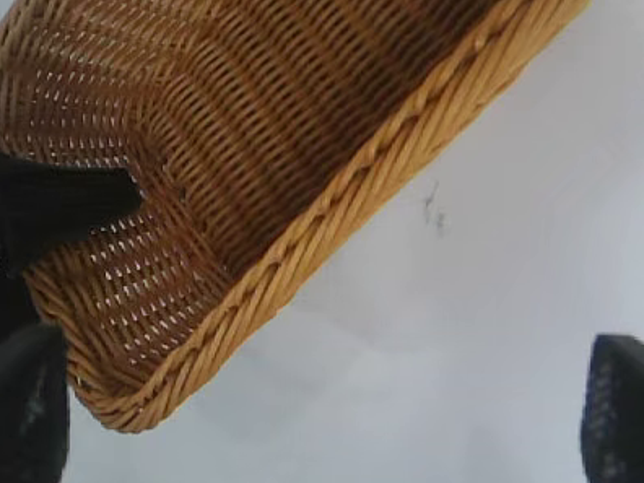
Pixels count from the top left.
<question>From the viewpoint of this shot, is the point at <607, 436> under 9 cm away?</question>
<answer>No.</answer>
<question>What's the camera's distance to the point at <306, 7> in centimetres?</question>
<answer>34.4</answer>
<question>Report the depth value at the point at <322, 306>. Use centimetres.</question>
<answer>34.6</answer>
